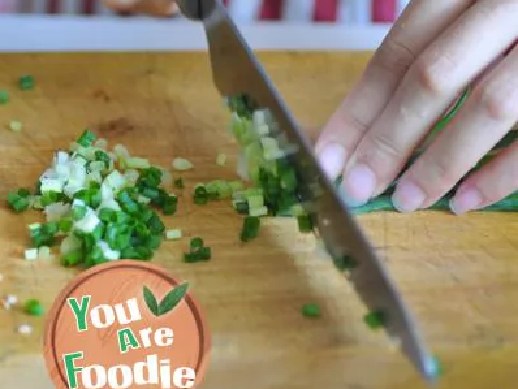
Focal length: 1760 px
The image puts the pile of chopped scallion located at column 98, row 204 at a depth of 0.659 m.
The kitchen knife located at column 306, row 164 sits 0.631 m from the camera.
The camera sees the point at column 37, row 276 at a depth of 0.636 m.
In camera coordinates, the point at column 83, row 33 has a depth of 0.827 m.
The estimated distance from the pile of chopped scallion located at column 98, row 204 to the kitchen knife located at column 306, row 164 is 0.082 m.
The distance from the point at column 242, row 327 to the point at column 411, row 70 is 0.116 m.
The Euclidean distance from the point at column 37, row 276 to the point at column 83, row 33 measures 0.218 m.
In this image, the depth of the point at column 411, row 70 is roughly 0.645 m.
